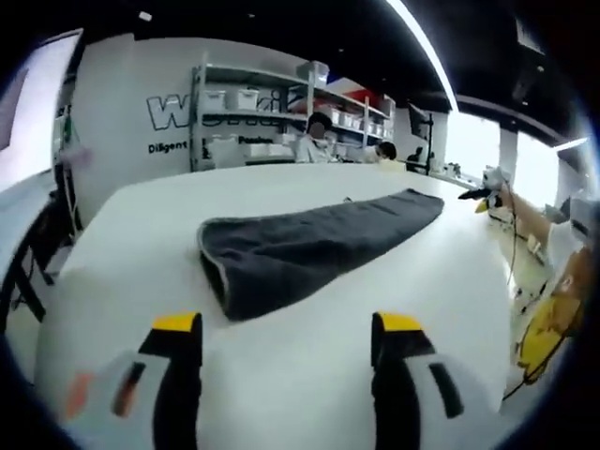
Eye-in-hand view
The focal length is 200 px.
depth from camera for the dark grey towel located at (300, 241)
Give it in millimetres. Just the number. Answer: 246
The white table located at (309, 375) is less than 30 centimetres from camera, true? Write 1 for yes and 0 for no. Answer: 1
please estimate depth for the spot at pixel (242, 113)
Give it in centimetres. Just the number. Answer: 194.4
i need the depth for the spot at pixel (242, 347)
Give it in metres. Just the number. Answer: 0.139
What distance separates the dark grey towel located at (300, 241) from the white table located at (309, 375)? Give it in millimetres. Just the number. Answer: 159
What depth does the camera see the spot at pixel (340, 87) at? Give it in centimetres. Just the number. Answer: 387.1
